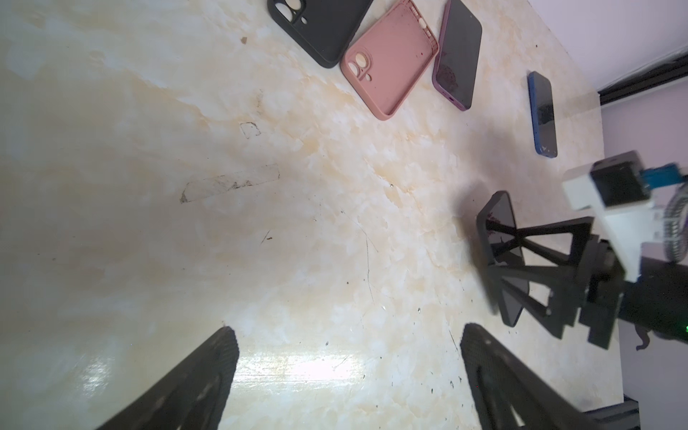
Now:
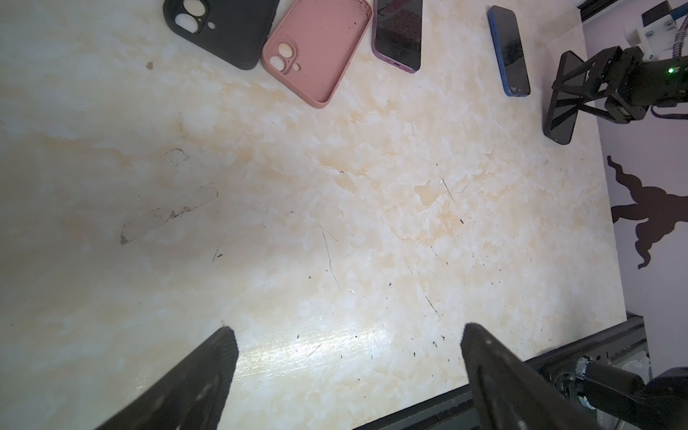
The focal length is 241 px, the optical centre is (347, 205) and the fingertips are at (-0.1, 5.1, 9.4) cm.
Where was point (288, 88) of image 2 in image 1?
[358, 94]
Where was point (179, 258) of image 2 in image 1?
[231, 232]
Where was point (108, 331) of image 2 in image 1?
[147, 291]
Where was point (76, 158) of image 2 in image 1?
[159, 106]
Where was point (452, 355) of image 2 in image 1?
[466, 400]
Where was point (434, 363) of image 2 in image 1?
[449, 406]
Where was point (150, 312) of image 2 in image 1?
[191, 281]
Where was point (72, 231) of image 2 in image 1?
[137, 176]
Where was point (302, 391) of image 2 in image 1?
[321, 406]
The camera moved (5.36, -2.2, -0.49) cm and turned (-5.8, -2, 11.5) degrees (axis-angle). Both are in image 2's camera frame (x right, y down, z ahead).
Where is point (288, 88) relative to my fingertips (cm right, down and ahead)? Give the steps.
In image 1: (358, 94)
Lens distortion: small
Corrected for the turn = (358, 94) rotated by (5.8, 2, -11.5) degrees = (341, 62)
Shift in x = 341 − 288 = 53 px
Pixels from centre = 341 − 347 = -6 px
Depth = (focal length × move right − pixels from centre × move ahead) ÷ shift = (241 × 5.36 − (-6) × (-0.49)) ÷ 53 = (1291.76 − 2.94) ÷ 53 = 1288.82 ÷ 53 = 24.3 cm
Right of the camera ≈ -6.0 cm
Down from the camera ≈ -11.0 cm
Offset = (right, down, depth) − fingertips = (-6.0, -11.0, 24.3) − (-0.1, 5.1, 9.4) = (-5.9, -16.1, 14.9) cm
Between the fingers? no
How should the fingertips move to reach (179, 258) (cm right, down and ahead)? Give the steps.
In image 1: (231, 232)
Lens distortion: small
Corrected for the turn = (231, 232) rotated by (5.8, 2, -11.5) degrees = (247, 229)
Shift in x = 247 − 179 = 68 px
Pixels from centre = 247 − 347 = -100 px
Depth = (focal length × move right − pixels from centre × move ahead) ÷ shift = (241 × 5.36 − (-100) × (-0.49)) ÷ 68 = (1291.76 − 49) ÷ 68 = 1242.76 ÷ 68 = 18.3 cm
Right of the camera ≈ -12.9 cm
Down from the camera ≈ 3.8 cm
Offset = (right, down, depth) − fingertips = (-12.9, 3.8, 18.3) − (-0.1, 5.1, 9.4) = (-12.8, -1.3, 8.9) cm
Between the fingers? no
